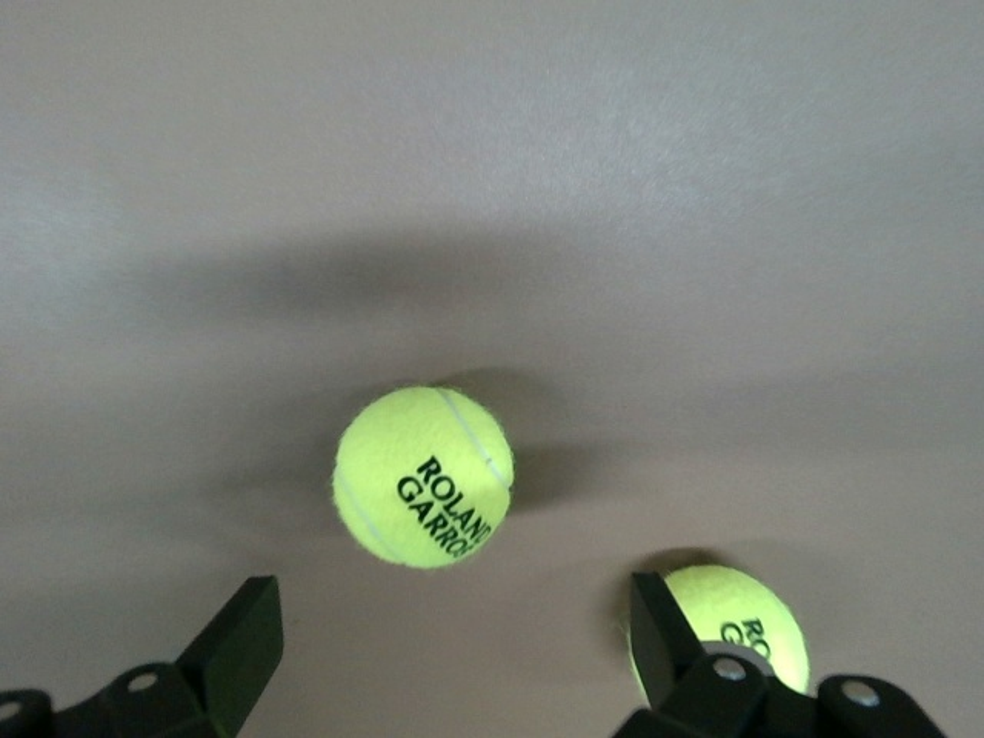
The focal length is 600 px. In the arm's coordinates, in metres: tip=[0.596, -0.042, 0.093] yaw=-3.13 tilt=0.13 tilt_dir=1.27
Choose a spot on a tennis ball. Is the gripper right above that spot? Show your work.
Tennis ball: at (422, 480)
Where the gripper would land: (468, 509)
Error right in the image ≈ -0.016 m
Error up in the image ≈ 0.011 m
Image right, in the arm's axes = (cos(yaw), sin(yaw)) = (cos(-3.13), sin(-3.13)) = (-1.000, -0.012)
Image up, in the arm's axes = (-sin(yaw), cos(yaw)) = (0.012, -1.000)
Move = error right × image right + error up × image up = -0.016 × (-1.000, -0.012) + 0.011 × (0.012, -1.000) = (0.016, -0.011) m
New position = tip + move = (0.596, -0.042) + (0.016, -0.011) = (0.612, -0.053) m
Length of the move = √(0.016² + (-0.011)²) = 0.019 m
Lined up (within 0.02 m)? 0.019 < 0.02, so yes
